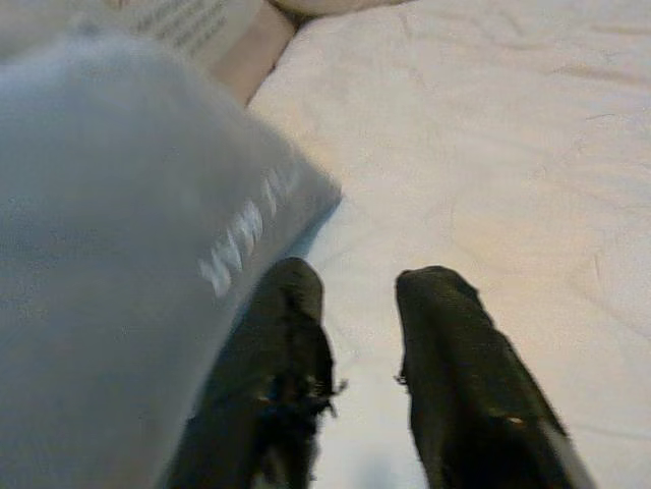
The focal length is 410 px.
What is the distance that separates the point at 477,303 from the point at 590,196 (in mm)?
324

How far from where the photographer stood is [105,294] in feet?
0.630

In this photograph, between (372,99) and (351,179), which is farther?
(372,99)

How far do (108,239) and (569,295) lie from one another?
282 mm

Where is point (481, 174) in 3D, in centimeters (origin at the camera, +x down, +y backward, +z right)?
(-6.5, -39.3, 14.8)

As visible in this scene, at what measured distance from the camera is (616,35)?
52.9 centimetres

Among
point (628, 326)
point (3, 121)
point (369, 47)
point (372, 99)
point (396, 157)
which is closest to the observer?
point (3, 121)

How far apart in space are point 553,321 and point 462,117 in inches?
11.38

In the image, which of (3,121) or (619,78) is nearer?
(3,121)

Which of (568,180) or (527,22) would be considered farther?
(527,22)

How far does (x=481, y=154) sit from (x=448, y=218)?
10.2 cm

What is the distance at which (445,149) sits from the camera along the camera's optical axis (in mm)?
439

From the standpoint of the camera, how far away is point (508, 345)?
6.8cm

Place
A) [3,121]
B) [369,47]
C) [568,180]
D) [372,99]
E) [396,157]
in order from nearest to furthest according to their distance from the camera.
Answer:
[3,121] < [568,180] < [396,157] < [372,99] < [369,47]

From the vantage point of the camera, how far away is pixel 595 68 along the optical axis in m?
0.485

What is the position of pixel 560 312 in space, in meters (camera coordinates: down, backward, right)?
(0.045, -0.268, 0.153)

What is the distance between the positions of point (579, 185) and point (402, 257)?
0.166 metres

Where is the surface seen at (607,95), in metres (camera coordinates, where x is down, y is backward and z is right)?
(-0.158, -0.439, 0.301)

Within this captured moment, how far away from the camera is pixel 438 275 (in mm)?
88

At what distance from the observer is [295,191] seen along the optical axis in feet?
1.165

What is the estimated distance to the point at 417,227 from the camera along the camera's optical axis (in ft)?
1.178

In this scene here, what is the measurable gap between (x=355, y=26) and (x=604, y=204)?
0.662 meters

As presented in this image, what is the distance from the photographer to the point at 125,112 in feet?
0.725
